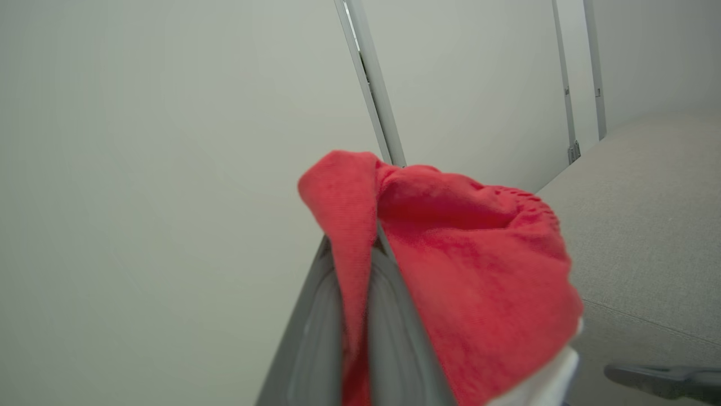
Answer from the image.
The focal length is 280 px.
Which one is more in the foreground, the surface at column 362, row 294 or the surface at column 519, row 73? the surface at column 362, row 294
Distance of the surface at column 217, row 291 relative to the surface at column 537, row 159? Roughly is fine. approximately 134 centimetres
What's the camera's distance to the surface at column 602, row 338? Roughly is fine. approximately 38 centimetres
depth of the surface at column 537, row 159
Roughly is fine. approximately 123 centimetres
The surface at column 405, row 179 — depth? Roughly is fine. approximately 10 centimetres
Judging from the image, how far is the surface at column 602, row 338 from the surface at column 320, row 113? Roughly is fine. approximately 67 centimetres
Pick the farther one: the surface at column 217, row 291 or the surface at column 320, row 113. the surface at column 320, row 113
